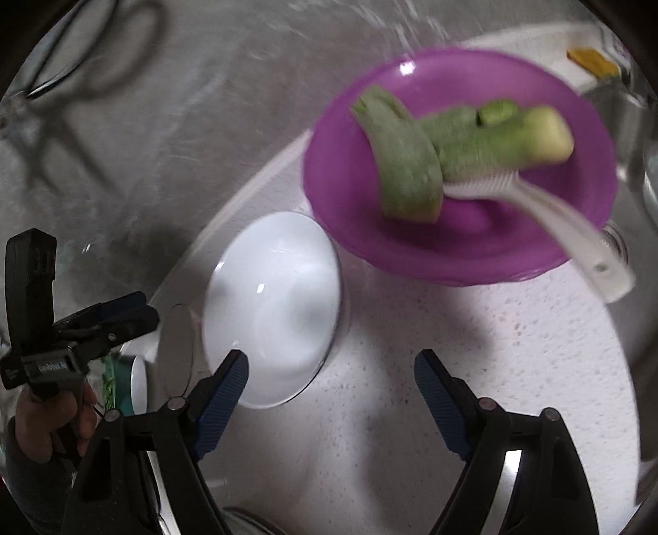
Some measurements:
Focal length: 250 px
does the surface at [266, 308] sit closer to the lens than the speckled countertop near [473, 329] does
No
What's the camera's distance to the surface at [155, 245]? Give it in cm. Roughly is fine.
26 centimetres
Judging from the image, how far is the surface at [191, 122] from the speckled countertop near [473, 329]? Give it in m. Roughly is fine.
0.28 metres
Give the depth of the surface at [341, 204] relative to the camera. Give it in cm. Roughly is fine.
16 centimetres
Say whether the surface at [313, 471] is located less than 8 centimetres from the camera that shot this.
No
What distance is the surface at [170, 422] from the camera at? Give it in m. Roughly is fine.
0.06 metres
